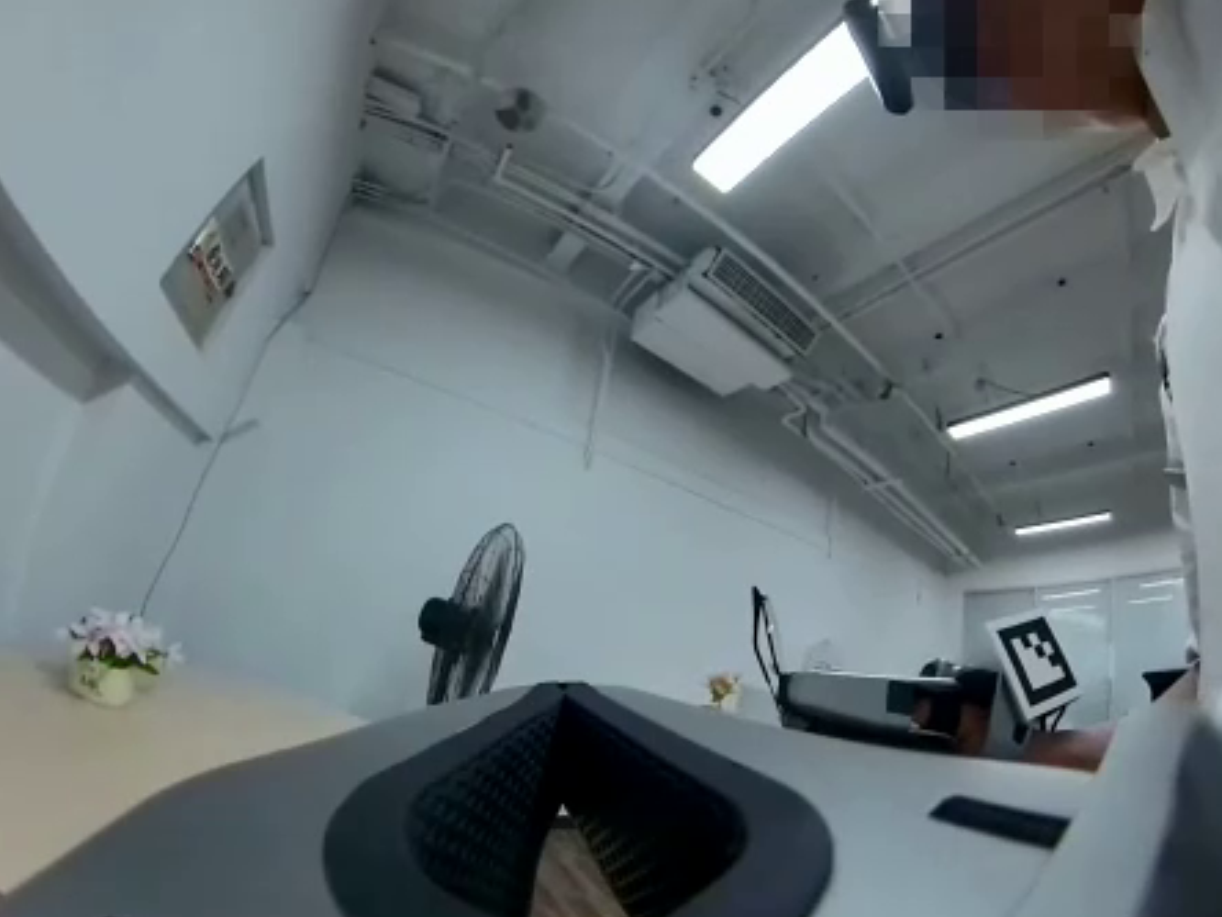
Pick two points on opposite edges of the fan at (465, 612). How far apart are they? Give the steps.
Actual size ≈ 31.6 cm
Edge pixels: (425, 604), (513, 623)
Size in the image = √((513 − 425)² + (623 − 604)²) = 90 px
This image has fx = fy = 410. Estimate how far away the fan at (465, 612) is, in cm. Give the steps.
Distance = focal length × actual size / size in the image = 410 × 31.6 / 90 = 144.0 cm
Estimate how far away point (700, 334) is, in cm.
238.7
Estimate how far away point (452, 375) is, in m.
2.186
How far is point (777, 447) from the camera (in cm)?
333.2
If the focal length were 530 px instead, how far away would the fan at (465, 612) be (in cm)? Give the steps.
Distance = focal length × actual size / size in the image = 530 × 31.6 / 90 = 186.1 cm
